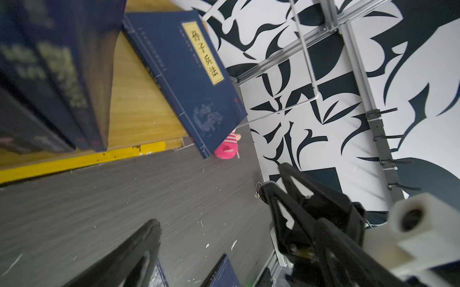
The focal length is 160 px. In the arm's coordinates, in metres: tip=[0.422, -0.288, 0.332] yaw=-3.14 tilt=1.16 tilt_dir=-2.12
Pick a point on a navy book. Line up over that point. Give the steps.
Navy book: at (168, 37)
Spot straight below the gripper: (92, 222)
Offset right in the picture ≈ -0.030 m, ignoring height (the point only appears right of the landing spot because of the viewpoint)
Offset up in the picture ≈ 0.210 m
Picture right, in the arm's axes = (cos(yaw), sin(yaw)) = (cos(-3.14), sin(-3.14)) = (-1.000, -0.002)
Picture up, in the arm's axes = (-sin(yaw), cos(yaw)) = (0.002, -1.000)
Move = offset right × picture right + offset up × picture up = -0.030 × (-1.000, -0.002) + 0.210 × (0.002, -1.000) = (0.030, -0.210) m
Target = tip + move = (0.422, -0.288) + (0.030, -0.210) = (0.452, -0.498) m
Length of the move = √(0.030² + (-0.210)²) = 0.212 m
Lined up already (within 0.02 m)? 0.212 ≥ 0.02, so no
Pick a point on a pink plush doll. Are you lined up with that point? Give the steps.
Pink plush doll: at (226, 151)
Spot straight below the gripper: (92, 222)
Offset right in the picture ≈ 0.264 m
Offset up in the picture ≈ 0.180 m
Picture right, in the arm's axes = (cos(yaw), sin(yaw)) = (cos(-3.14), sin(-3.14)) = (-1.000, -0.002)
Picture up, in the arm's axes = (-sin(yaw), cos(yaw)) = (0.002, -1.000)
Move = offset right × picture right + offset up × picture up = 0.264 × (-1.000, -0.002) + 0.180 × (0.002, -1.000) = (-0.264, -0.181) m
Target = tip + move = (0.422, -0.288) + (-0.264, -0.181) = (0.158, -0.469) m
Length of the move = √((-0.264)² + (-0.181)²) = 0.320 m
Lined up (within 0.02 m)? 0.320 ≥ 0.02, so no
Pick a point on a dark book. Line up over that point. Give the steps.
Dark book: at (45, 142)
Spot straight below the gripper: (92, 222)
Offset right in the picture ≈ -0.086 m
Offset up in the picture ≈ 0.045 m
Picture right, in the arm's axes = (cos(yaw), sin(yaw)) = (cos(-3.14), sin(-3.14)) = (-1.000, -0.002)
Picture up, in the arm's axes = (-sin(yaw), cos(yaw)) = (0.002, -1.000)
Move = offset right × picture right + offset up × picture up = -0.086 × (-1.000, -0.002) + 0.045 × (0.002, -1.000) = (0.086, -0.045) m
Target = tip + move = (0.422, -0.288) + (0.086, -0.045) = (0.508, -0.333) m
Length of the move = √(0.086² + (-0.045)²) = 0.097 m
Lined up already (within 0.02 m)? 0.097 ≥ 0.02, so no
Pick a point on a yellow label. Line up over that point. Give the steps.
Yellow label: at (190, 26)
Spot straight below the gripper: (92, 222)
Offset right in the picture ≈ -0.005 m, ignoring height (the point only appears right of the landing spot because of the viewpoint)
Offset up in the picture ≈ 0.255 m
Picture right, in the arm's axes = (cos(yaw), sin(yaw)) = (cos(-3.14), sin(-3.14)) = (-1.000, -0.002)
Picture up, in the arm's axes = (-sin(yaw), cos(yaw)) = (0.002, -1.000)
Move = offset right × picture right + offset up × picture up = -0.005 × (-1.000, -0.002) + 0.255 × (0.002, -1.000) = (0.006, -0.255) m
Target = tip + move = (0.422, -0.288) + (0.006, -0.255) = (0.428, -0.543) m
Length of the move = √(0.006² + (-0.255)²) = 0.255 m
Lined up already (within 0.02 m)? 0.255 ≥ 0.02, so no
